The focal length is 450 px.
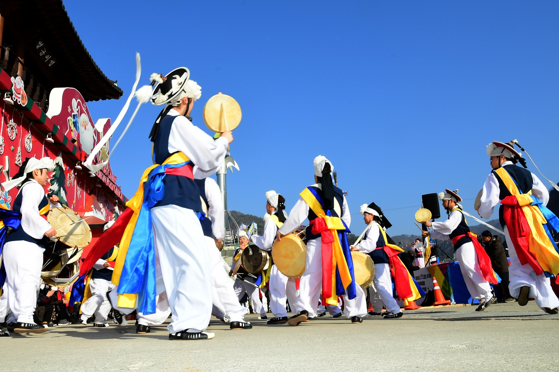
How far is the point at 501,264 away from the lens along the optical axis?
32.7 feet

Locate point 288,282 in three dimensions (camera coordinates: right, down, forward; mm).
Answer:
(128, 1342, 6182)

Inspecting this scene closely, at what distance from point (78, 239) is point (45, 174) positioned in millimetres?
823

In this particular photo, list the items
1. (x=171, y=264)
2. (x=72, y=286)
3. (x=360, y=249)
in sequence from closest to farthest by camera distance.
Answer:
(x=171, y=264) < (x=360, y=249) < (x=72, y=286)

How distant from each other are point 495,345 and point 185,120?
2.53 metres

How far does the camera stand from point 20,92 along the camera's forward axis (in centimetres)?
931

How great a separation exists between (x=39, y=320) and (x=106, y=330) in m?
4.03

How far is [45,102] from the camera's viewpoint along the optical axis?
16.3 metres

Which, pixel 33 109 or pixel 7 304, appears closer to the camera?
pixel 7 304

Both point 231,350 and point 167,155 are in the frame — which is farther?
point 167,155

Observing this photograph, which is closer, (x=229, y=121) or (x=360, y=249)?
(x=229, y=121)

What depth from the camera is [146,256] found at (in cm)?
332

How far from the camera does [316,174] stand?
5.37 metres

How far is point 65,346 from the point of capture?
2876 millimetres

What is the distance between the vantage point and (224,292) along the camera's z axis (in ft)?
14.5

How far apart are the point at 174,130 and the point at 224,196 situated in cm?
4046

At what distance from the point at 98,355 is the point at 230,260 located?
58.7 ft

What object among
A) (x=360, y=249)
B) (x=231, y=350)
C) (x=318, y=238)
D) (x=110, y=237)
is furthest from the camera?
(x=360, y=249)

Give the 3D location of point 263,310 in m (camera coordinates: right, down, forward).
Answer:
(-0.34, 2.60, 9.30)

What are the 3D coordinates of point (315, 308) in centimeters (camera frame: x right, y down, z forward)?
(41, 139, 509)

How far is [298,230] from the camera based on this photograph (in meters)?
6.21

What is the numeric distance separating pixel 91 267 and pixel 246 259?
12.3ft

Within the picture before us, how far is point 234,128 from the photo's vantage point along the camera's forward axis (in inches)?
163
